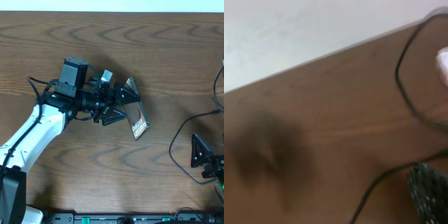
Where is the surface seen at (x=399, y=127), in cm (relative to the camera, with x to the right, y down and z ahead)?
(10.2, 2.6, 35.3)

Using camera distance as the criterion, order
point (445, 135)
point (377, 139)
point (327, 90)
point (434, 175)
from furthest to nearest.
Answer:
1. point (327, 90)
2. point (377, 139)
3. point (445, 135)
4. point (434, 175)

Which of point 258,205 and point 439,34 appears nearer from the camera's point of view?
point 258,205

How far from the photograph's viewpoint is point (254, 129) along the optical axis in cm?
48.9

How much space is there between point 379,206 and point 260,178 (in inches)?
8.56

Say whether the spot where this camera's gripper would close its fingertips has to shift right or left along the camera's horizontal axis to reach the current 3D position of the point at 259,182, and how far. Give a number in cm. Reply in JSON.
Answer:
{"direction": "left", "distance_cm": 12.7}

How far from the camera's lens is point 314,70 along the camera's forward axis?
59.5cm

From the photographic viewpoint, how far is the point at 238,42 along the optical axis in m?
0.60

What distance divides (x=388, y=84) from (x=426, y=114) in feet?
0.36

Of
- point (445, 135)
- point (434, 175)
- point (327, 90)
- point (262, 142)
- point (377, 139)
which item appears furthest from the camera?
point (327, 90)

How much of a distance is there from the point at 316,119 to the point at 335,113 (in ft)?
0.14

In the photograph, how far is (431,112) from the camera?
1.167 feet

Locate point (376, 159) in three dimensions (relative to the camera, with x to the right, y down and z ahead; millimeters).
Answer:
(61, 73, 323)

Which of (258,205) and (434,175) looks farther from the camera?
(258,205)

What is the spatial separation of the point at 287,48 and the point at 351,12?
215 mm

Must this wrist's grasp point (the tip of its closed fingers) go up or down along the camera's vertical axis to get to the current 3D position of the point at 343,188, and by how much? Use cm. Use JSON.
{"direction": "down", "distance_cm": 8.0}

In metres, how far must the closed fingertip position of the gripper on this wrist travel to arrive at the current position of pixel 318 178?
0.25

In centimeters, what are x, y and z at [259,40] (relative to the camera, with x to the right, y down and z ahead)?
(-24.1, -22.5, 60.3)

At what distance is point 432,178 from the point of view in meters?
0.09

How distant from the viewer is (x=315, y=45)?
0.62 metres

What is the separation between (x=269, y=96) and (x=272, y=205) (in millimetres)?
337

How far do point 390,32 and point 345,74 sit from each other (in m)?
0.20

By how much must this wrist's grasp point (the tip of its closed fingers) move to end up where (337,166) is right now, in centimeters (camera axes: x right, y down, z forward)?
(1.8, 5.5, 24.2)

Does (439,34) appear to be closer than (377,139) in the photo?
No

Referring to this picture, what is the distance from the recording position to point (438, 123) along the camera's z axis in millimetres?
336

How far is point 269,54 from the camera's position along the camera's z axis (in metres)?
0.64

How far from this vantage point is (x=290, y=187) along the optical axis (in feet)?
1.10
